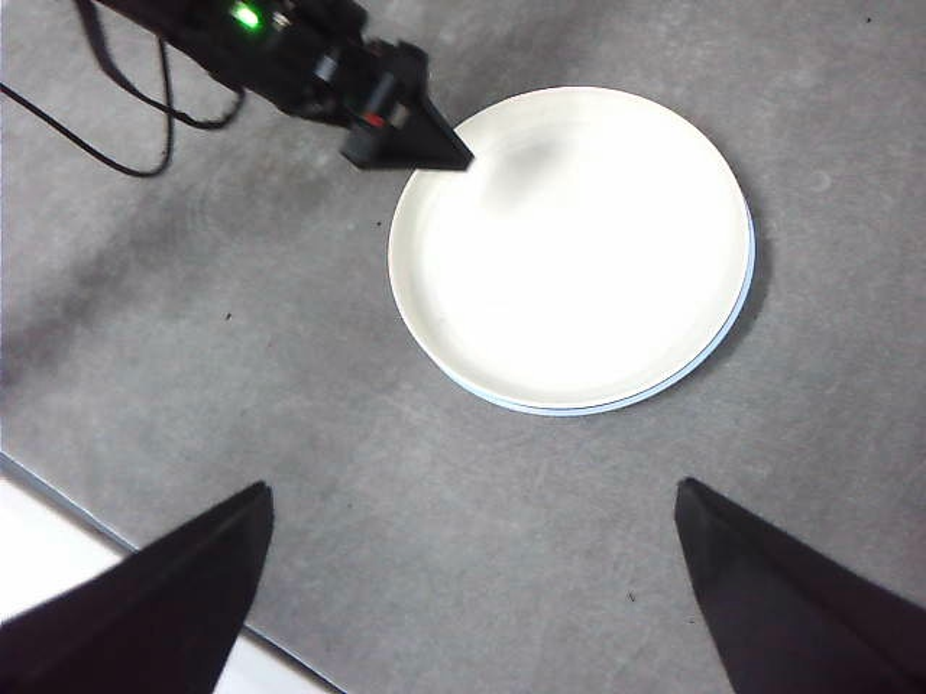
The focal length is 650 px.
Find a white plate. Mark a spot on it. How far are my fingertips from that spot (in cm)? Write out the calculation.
Where the fingertips would meet: pixel (479, 501), depth ≈ 12.3 cm
White plate: pixel (570, 273), depth ≈ 39.3 cm
Ahead = object depth - fingertip depth = 39.3 - 12.3 = 27.0 cm
Right of the fingertips ≈ 5.7 cm
Down from the fingertips ≈ -7.3 cm
Distance = √(ahead² + right² + down²) = √(27.0² + 5.7² + (-7.3)²) = 28.5 cm
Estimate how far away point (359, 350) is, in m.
0.414
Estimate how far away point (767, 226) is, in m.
0.379
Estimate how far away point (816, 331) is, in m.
0.348
